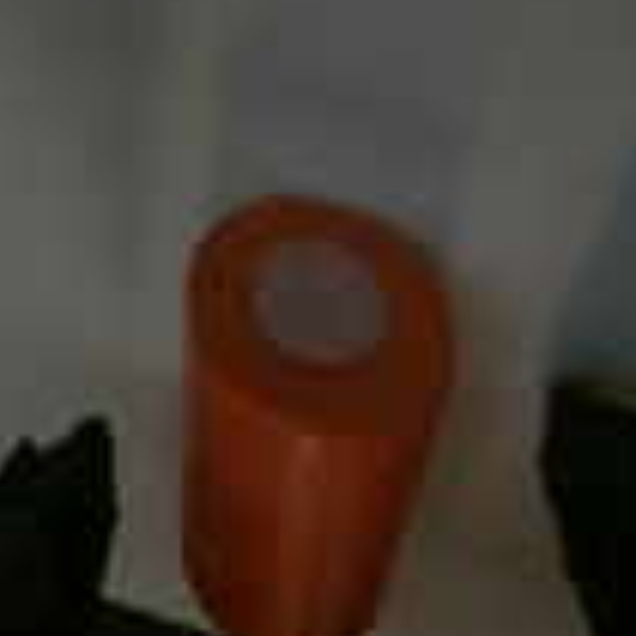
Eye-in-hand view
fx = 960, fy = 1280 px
pixel (21,45) depth (from camera)	14.6 cm
measured distance pixel (620,39) to pixel (530,148)	1.7 cm
pixel (87,136)/pixel (620,39) farther from lens	Pixel (87,136)
depth to pixel (39,45)	14.6 cm
estimated depth of pixel (190,57)	14.2 cm
range to pixel (560,75)	13.1 cm
Euclidean pixel (87,136)–pixel (21,45)	1.4 cm
pixel (530,148) depth estimate	13.7 cm
